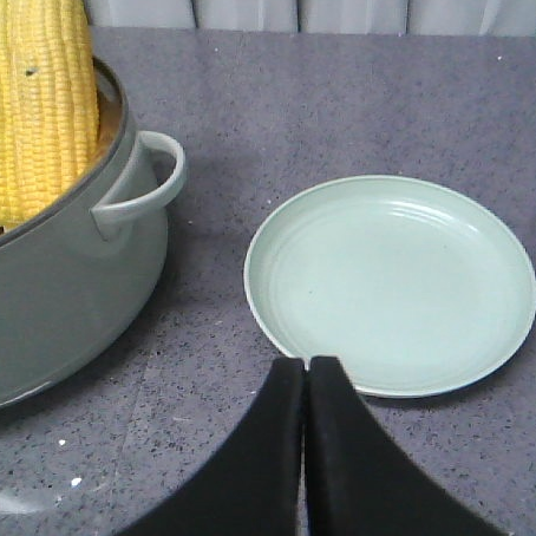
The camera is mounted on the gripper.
(1) Would at least one of these be false in the camera view: 'the corn is left of the gripper', 'the gripper is right of the corn'?
Solution: No.
(2) On a round trip from its current spot to the corn and back, does the gripper's return leg head left in the camera view?
Solution: No.
